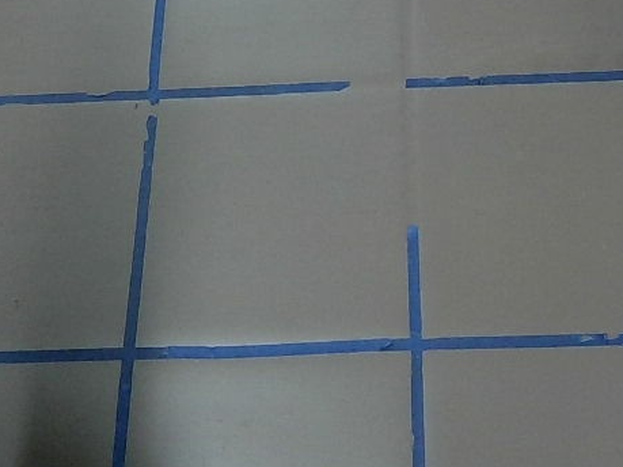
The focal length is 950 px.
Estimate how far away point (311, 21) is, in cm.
91.4
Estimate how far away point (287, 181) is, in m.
0.850
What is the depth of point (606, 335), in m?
0.777
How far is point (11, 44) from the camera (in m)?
0.929
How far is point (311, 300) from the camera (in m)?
0.803
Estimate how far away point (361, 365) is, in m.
0.778
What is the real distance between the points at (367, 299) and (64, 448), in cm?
27.2
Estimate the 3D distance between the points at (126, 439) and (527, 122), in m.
0.433
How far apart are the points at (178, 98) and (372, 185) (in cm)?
20.7
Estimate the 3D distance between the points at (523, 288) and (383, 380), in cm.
13.9
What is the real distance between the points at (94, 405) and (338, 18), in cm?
40.5
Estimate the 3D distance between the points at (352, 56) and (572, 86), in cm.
20.7
